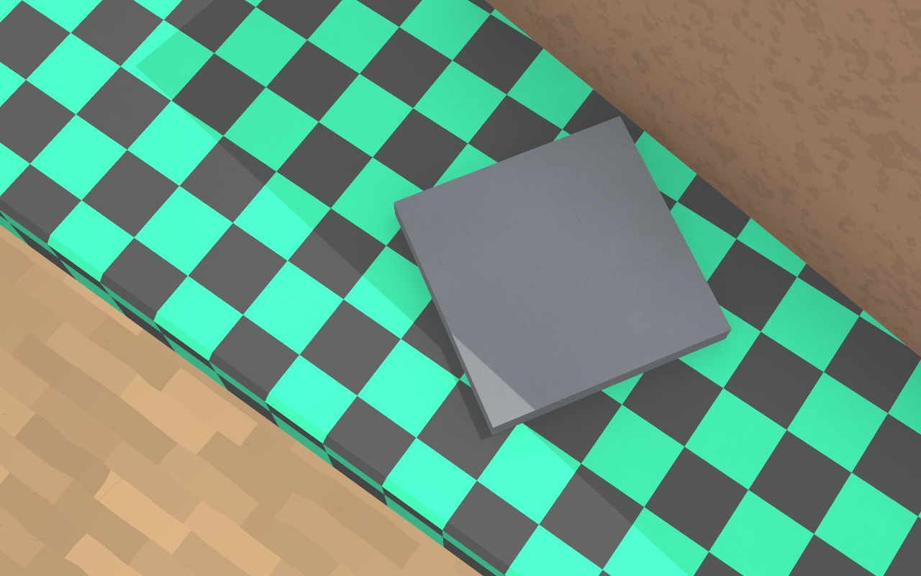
Kindly provide the distance between the spot at pixel (788,319) and the spot at pixel (498,543). Answer in inches. Number only.

3.6

Depth estimate for the tile near (559,273), please. Answer in inches. Number only.

11.8

Is the spot at pixel (788,319) in excess of 5 inches from the lens? Return a boolean.

true

What's the range from the camera to the spot at pixel (442,540), in inches? Number only.

12.0

